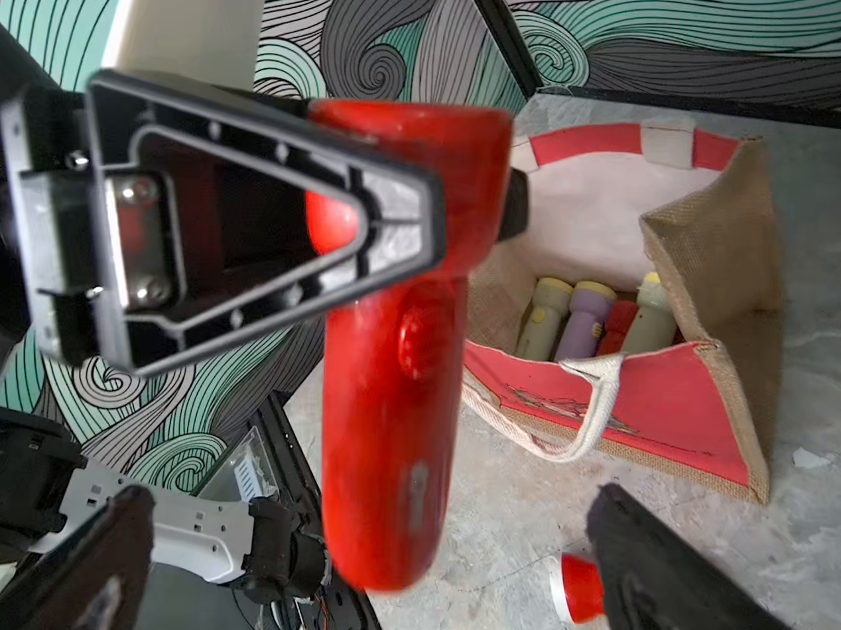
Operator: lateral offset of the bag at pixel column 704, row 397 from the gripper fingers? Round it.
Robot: Right: 22 centimetres
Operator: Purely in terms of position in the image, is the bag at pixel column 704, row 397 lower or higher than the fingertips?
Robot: Higher
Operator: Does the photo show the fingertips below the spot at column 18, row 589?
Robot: No
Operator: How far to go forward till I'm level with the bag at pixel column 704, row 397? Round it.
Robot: Around 16 centimetres
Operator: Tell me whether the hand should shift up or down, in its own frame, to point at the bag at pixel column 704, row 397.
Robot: Down
